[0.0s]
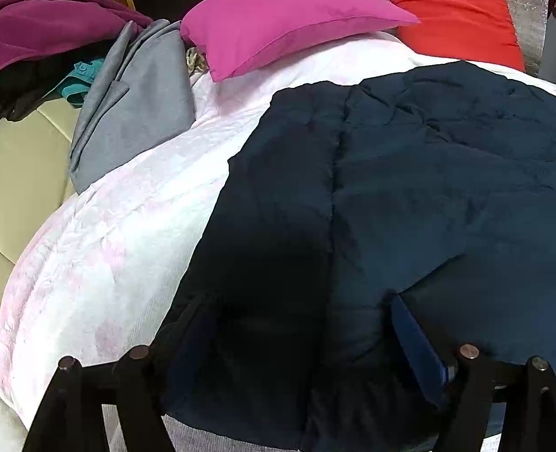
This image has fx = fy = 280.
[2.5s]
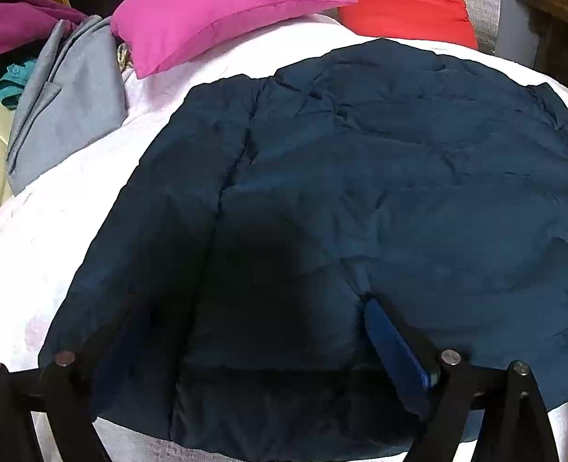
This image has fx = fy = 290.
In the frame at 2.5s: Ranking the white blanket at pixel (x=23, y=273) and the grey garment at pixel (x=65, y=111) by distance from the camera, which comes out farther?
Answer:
grey garment
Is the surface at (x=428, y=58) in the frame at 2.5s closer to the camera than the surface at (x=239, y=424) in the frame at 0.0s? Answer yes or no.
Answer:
no
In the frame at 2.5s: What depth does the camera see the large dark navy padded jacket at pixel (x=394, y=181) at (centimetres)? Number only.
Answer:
13.8
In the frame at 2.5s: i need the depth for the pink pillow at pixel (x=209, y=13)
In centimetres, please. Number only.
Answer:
31.0
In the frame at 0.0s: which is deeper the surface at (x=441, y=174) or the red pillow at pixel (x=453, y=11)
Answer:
red pillow at pixel (x=453, y=11)
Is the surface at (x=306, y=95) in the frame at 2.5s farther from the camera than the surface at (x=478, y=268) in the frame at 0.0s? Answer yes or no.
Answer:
yes
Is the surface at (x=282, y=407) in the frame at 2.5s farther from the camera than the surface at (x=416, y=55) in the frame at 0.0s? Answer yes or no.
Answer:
no
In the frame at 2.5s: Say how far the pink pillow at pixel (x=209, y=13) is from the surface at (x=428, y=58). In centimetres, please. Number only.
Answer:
30.6
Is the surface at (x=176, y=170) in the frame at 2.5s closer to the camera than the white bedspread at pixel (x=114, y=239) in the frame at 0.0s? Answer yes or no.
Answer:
yes
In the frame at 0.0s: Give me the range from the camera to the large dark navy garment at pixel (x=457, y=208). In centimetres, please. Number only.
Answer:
12.2
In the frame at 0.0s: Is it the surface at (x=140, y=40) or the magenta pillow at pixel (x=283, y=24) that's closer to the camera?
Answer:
magenta pillow at pixel (x=283, y=24)
